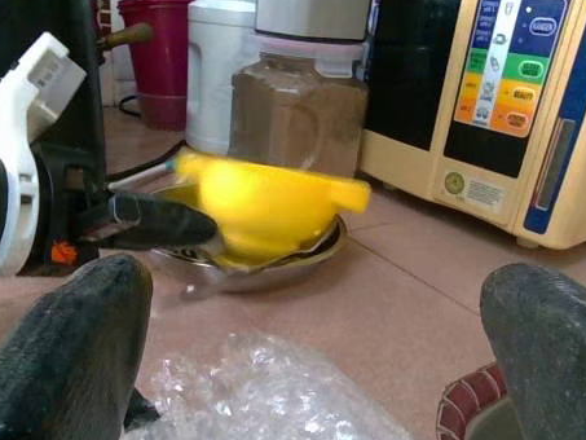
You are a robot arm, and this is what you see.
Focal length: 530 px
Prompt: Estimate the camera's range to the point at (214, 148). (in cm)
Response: 61.0cm

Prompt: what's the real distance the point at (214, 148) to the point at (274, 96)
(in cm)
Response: 15.2cm

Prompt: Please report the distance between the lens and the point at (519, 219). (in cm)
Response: 42.7cm

